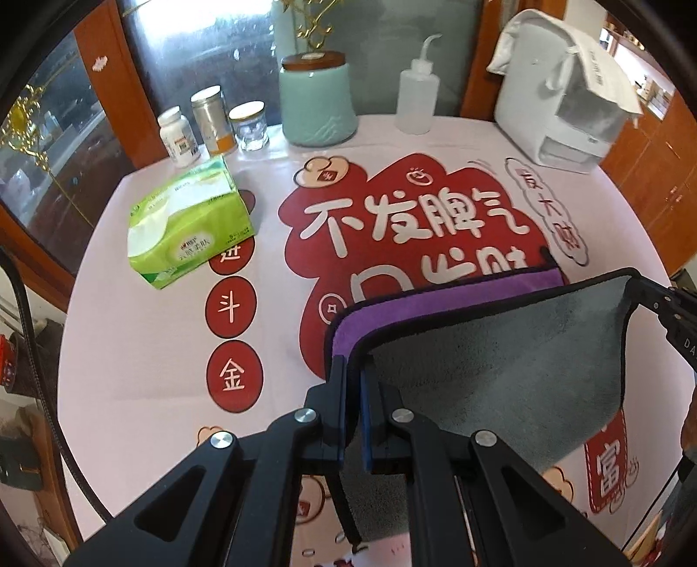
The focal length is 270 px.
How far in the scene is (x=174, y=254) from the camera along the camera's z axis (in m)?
0.23

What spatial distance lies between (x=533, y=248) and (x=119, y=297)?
526mm

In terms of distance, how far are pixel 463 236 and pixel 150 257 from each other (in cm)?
33.3

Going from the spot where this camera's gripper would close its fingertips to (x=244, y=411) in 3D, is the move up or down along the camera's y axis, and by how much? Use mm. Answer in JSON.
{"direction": "down", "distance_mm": 63}

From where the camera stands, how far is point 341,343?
223 millimetres

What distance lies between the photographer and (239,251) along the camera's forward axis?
0.27 m

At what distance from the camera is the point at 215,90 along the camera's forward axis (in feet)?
0.89

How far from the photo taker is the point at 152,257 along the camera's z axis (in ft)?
0.69

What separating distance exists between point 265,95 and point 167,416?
485 millimetres

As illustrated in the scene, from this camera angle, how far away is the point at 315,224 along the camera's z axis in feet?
0.94

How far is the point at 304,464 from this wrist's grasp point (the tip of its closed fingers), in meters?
0.07

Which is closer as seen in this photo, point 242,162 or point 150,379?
point 150,379

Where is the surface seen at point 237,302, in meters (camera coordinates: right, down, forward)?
(-0.106, 0.007, 0.245)

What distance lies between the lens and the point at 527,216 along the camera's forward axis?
30.0cm

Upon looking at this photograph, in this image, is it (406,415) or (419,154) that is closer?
(406,415)

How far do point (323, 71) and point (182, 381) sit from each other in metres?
0.39

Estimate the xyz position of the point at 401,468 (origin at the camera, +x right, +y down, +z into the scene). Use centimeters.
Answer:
(1.6, 4.9, 6.4)

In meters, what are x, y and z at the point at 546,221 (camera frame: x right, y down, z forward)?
(0.287, -0.106, 0.297)

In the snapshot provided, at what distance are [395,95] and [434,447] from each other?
543 millimetres

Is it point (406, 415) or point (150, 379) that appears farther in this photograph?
point (150, 379)

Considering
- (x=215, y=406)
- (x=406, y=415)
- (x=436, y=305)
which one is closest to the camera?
(x=406, y=415)

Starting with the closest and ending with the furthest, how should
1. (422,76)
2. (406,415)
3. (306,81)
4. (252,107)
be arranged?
(406,415) → (306,81) → (422,76) → (252,107)

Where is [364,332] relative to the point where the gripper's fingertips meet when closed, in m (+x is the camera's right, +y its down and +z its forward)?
(0.016, -0.003, 0.097)

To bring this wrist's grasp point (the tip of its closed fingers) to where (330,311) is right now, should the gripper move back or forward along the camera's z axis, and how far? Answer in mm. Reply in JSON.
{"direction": "forward", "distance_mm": 110}

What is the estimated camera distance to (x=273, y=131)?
0.38m

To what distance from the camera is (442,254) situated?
0.879 ft

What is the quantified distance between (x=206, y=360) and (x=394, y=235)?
0.23 m
